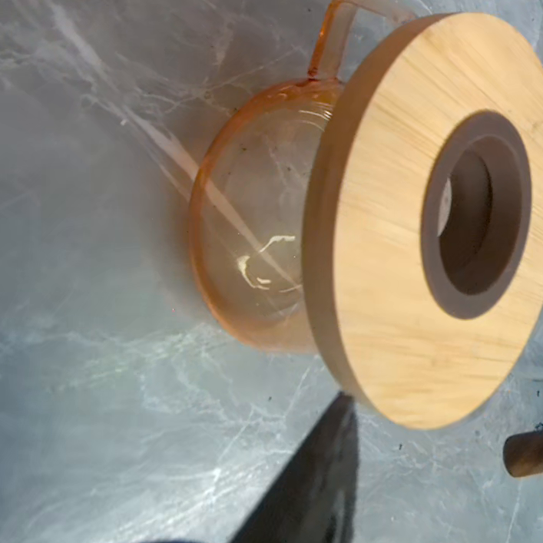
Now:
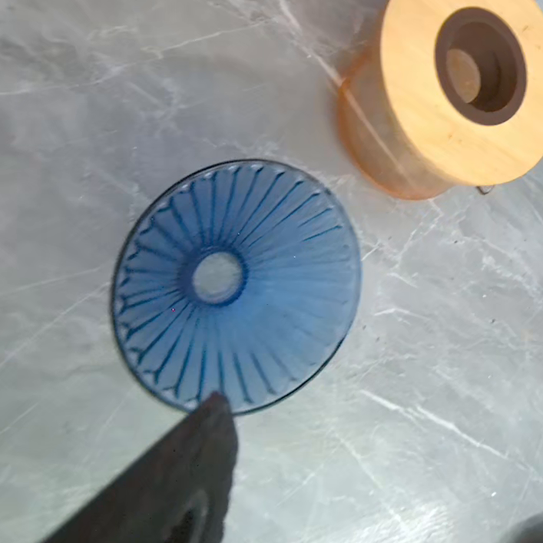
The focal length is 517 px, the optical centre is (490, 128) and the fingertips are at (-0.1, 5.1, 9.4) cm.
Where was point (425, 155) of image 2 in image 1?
[399, 417]
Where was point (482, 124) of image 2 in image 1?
[473, 315]
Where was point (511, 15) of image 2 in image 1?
[519, 111]
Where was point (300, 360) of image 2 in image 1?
out of view
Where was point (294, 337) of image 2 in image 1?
out of view
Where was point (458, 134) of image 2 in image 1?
[444, 350]
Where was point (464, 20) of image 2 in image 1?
[465, 142]
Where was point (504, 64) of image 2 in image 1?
[500, 188]
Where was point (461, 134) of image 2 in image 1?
[448, 349]
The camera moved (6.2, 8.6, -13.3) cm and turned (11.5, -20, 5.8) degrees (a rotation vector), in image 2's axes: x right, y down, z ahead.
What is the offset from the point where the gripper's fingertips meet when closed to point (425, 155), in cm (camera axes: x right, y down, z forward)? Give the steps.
Same point in image 1: (399, 417)
Lens distortion: small
Without the rotation = (399, 417) rotated by (-11.5, 20, -5.8) degrees = (623, 577)
Shift in y = 577 - 155 = 422 px
Pixels from centre = 577 - 128 = 449 px
Depth = (focal length · move down - pixels from centre · move ahead) / shift = (517 · 8.6 - 449 · (-13.3)) / 422 = (4446.2 - (-5971.7)) / 422 = 10417.9 / 422 = 24.7 cm
Right of the camera = (x - centre x) · depth / focal length = (425 - 490) · 24.7 / 517 = -3.1 cm
Down from the camera = (y - centre y) · depth / focal length = (155 - 128) · 24.7 / 517 = 1.3 cm
From the fingertips = (right, down, depth) - fingertips = (-3.1, 1.3, 24.7) - (-0.1, 5.1, 9.4) = (-3.0, -3.8, 15.3) cm
Would closing now pinch that exact spot? no
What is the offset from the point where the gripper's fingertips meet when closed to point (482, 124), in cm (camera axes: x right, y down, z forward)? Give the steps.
Same point in image 1: (473, 315)
Lens distortion: small
Without the rotation = (473, 315) rotated by (-11.5, 20, -5.8) degrees = (697, 452)
Shift in y = 452 - 124 = 328 px
Pixels from centre = 452 - 128 = 324 px
Depth = (focal length · move down - pixels from centre · move ahead) / shift = (517 · 8.6 - 324 · (-13.3)) / 328 = (4446.2 - (-4309.2)) / 328 = 8755.4 / 328 = 26.7 cm
Right of the camera = (x - centre x) · depth / focal length = (482 - 490) · 26.7 / 517 = -0.4 cm
Down from the camera = (y - centre y) · depth / focal length = (124 - 128) · 26.7 / 517 = -0.2 cm
From the fingertips = (right, down, depth) - fingertips = (-0.4, -0.2, 26.7) - (-0.1, 5.1, 9.4) = (-0.3, -5.3, 17.3) cm
Would closing now pinch that exact spot? no
